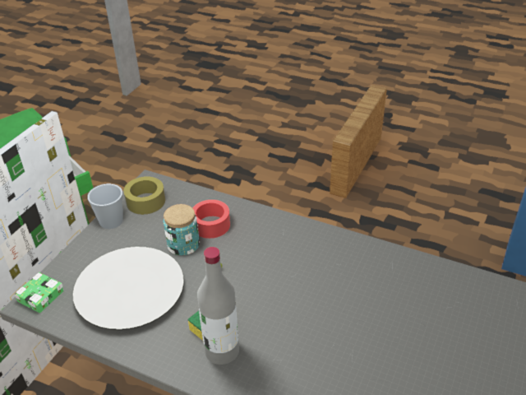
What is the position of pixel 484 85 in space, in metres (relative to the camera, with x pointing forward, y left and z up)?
(3.663, -1.303, 0.660)

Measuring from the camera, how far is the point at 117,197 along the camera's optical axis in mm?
1690

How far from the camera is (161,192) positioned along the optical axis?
5.654 feet

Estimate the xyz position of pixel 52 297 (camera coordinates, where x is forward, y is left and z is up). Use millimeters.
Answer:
(1482, 502, -238)

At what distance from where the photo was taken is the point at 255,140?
3.280 m

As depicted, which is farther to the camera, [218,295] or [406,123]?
[406,123]

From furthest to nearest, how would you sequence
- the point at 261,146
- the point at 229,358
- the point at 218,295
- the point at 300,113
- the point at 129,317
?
the point at 300,113, the point at 261,146, the point at 129,317, the point at 229,358, the point at 218,295

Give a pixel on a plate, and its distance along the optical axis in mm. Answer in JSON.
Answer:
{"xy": [128, 287], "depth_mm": 1512}

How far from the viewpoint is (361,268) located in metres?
1.548

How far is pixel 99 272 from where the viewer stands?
60.74 inches

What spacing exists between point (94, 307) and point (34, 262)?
0.660 metres

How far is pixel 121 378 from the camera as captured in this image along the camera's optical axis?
2.174m

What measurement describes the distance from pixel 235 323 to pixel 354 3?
3.807 meters

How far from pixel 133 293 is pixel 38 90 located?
102.84 inches

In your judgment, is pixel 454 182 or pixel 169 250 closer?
pixel 169 250

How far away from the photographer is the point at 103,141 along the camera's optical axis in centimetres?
330.1

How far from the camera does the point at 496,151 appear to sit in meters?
3.157

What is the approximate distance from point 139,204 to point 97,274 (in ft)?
0.809
